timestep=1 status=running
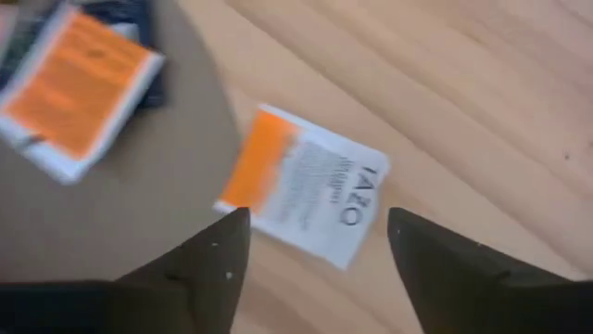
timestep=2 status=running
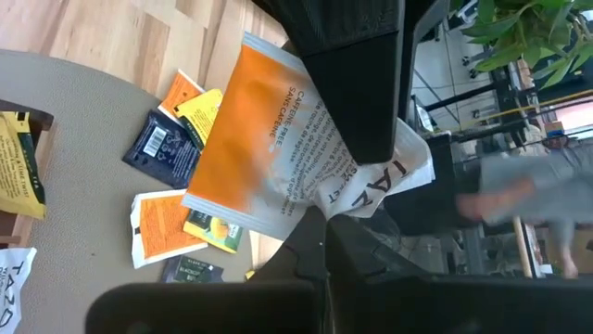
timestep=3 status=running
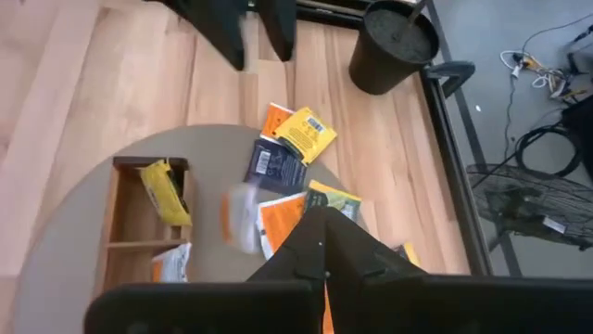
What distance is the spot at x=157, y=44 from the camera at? The spot at x=157, y=44 lies at roughly 42.9cm from the camera.
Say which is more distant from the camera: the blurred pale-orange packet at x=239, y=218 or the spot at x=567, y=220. Looking at the blurred pale-orange packet at x=239, y=218 and the spot at x=567, y=220, the one further back is the spot at x=567, y=220.
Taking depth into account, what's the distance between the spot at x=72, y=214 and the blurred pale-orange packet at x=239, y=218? The distance of the spot at x=72, y=214 from the blurred pale-orange packet at x=239, y=218 is about 17.7cm.
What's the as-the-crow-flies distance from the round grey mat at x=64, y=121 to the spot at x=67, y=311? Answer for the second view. The actual distance between the round grey mat at x=64, y=121 and the spot at x=67, y=311 is close to 15.7cm.
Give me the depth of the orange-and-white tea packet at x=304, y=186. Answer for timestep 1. The orange-and-white tea packet at x=304, y=186 lies at roughly 16.7cm from the camera.
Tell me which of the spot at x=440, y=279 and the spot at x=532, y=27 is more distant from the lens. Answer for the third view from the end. Given the spot at x=440, y=279 and the spot at x=532, y=27, the farther one from the lens is the spot at x=532, y=27.
